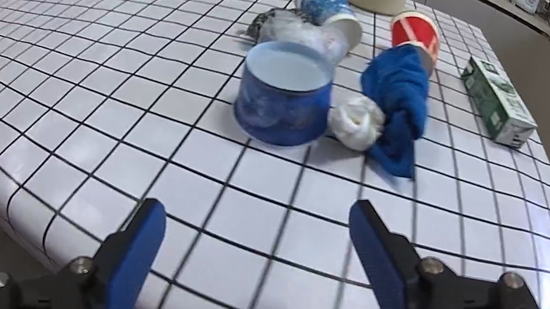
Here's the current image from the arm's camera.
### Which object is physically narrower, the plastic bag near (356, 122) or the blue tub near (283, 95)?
the plastic bag

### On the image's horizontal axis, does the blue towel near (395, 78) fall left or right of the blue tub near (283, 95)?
right

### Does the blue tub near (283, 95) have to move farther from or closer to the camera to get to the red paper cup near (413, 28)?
farther

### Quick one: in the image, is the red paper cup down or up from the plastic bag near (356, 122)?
up

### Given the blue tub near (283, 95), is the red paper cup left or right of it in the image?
right

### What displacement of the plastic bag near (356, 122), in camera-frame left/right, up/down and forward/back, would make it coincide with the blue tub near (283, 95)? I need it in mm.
left by 55 mm, up by 18 mm and back by 8 mm

